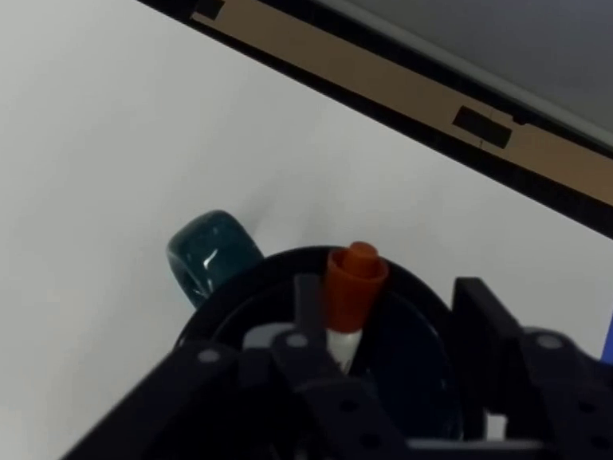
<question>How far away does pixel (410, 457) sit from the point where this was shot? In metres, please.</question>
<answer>0.083 metres from the camera.</answer>
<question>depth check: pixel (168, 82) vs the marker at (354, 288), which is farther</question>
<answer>I'd go with pixel (168, 82).</answer>
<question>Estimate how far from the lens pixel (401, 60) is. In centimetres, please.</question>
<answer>About 122.4 centimetres.</answer>
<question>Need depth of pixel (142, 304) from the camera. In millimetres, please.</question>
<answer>Pixel (142, 304) sits about 265 millimetres away.</answer>
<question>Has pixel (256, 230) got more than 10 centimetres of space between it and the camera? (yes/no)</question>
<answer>yes</answer>
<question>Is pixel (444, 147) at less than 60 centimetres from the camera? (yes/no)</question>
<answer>no</answer>
